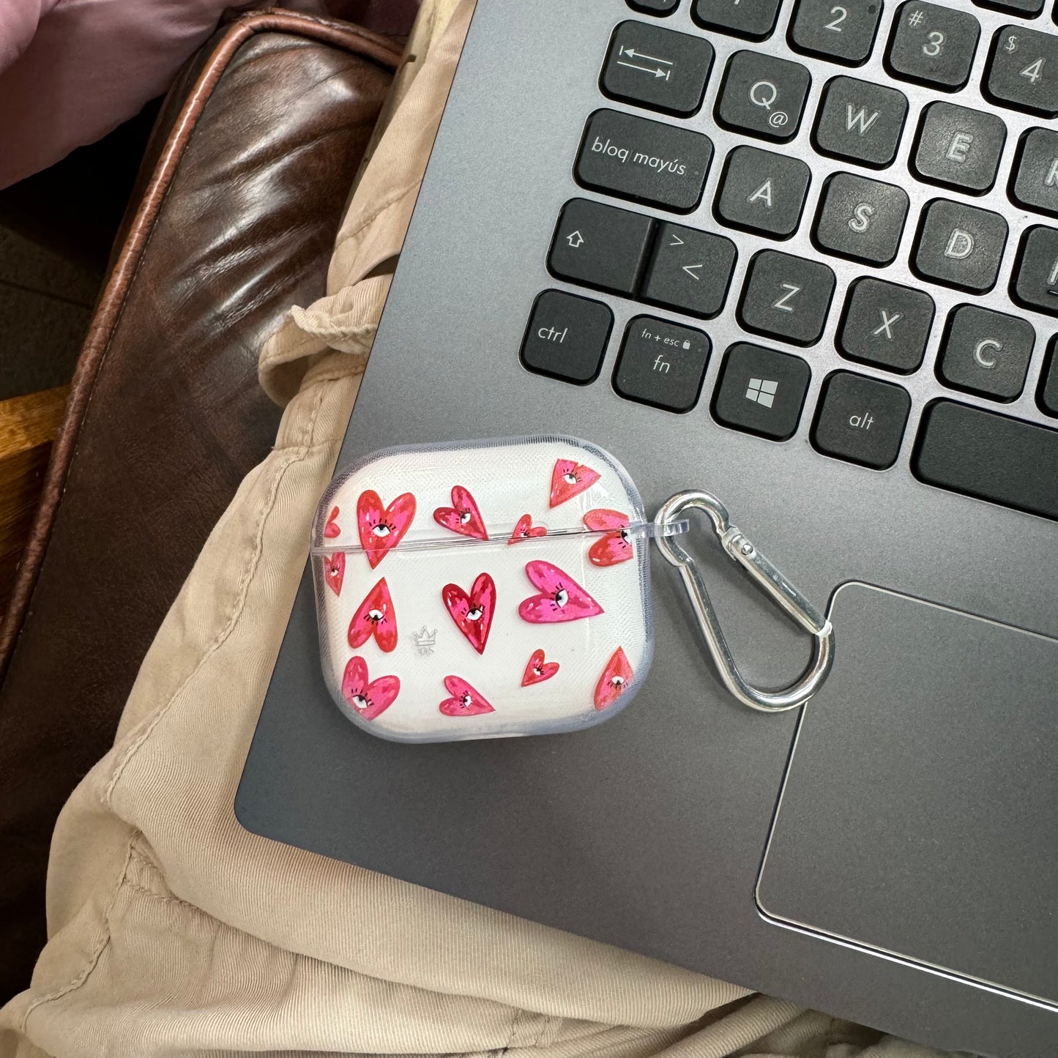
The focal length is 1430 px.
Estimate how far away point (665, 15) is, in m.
0.278
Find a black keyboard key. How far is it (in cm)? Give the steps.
Pixel: (643, 159)
Opposite edges: (581, 144), (705, 176)
Span in pixels = √((705 - 581)² + (176 - 144)²) = 128 px
Real span ≈ 2.5 cm
Depth = focal length × real span / span in pixels = 1430 × 2.5 / 128 = 27.9 cm
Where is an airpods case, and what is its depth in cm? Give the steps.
Pixel: (484, 589)
Opposite edges: (318, 605), (649, 573)
Span in pixels = √((649 - 318)² + (605 - 573)²) = 333 px
Real span ≈ 6.3 cm
Depth = focal length × real span / span in pixels = 1430 × 6.3 / 333 = 27.1 cm
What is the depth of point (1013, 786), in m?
0.275
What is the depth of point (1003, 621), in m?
0.276
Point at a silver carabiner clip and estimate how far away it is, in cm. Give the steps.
Pixel: (766, 582)
Opposite edges: (675, 495), (808, 698)
Span in pixels = √((808 - 675)² + (698 - 495)²) = 243 px
Real span ≈ 4.6 cm
Depth = focal length × real span / span in pixels = 1430 × 4.6 / 243 = 27.1 cm
